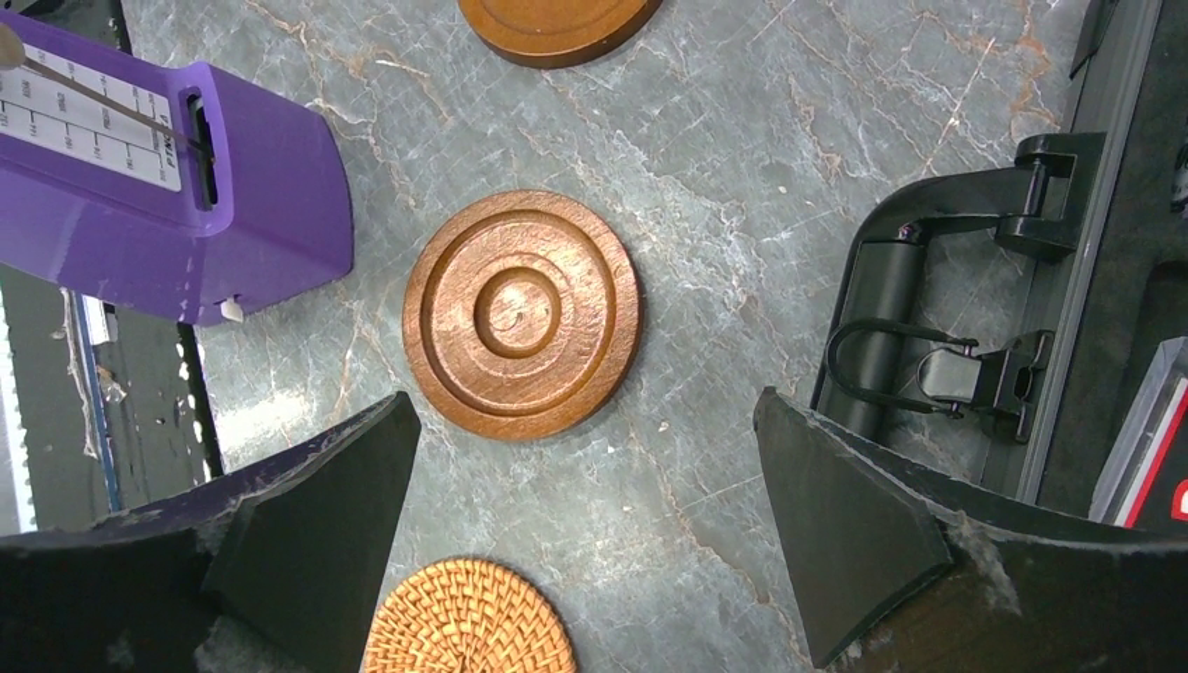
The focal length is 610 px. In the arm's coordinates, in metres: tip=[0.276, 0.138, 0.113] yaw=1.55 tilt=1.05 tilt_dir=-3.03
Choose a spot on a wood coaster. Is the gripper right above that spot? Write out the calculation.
Wood coaster: at (521, 314)
Spot straight below the gripper: (647, 415)
Offset right in the image ≈ -0.055 m
Offset up in the image ≈ 0.044 m
Image right, in the arm's axes = (cos(yaw), sin(yaw)) = (cos(1.55), sin(1.55)) = (0.021, 1.000)
Image up, in the arm's axes = (-sin(yaw), cos(yaw)) = (-1.000, 0.021)
Move = offset right × image right + offset up × image up = -0.055 × (0.021, 1.000) + 0.044 × (-1.000, 0.021) = (-0.045, -0.054) m
New position = tip + move = (0.276, 0.138) + (-0.045, -0.054) = (0.231, 0.084) m
Length of the move = √((-0.045)² + (-0.054)²) = 0.070 m
Lined up (within 0.02 m)? 0.070 ≥ 0.02, so no
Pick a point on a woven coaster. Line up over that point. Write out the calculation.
Woven coaster: at (470, 617)
Spot straight below the gripper: (647, 415)
Offset right in the image ≈ -0.077 m
Offset up in the image ≈ -0.085 m
Image right, in the arm's axes = (cos(yaw), sin(yaw)) = (cos(1.55), sin(1.55)) = (0.021, 1.000)
Image up, in the arm's axes = (-sin(yaw), cos(yaw)) = (-1.000, 0.021)
Move = offset right × image right + offset up × image up = -0.077 × (0.021, 1.000) + (-0.085) × (-1.000, 0.021) = (0.083, -0.079) m
New position = tip + move = (0.276, 0.138) + (0.083, -0.079) = (0.359, 0.059) m
Length of the move = √(0.083² + (-0.079)²) = 0.115 m
Already lined up (within 0.02 m)? 0.115 ≥ 0.02, so no
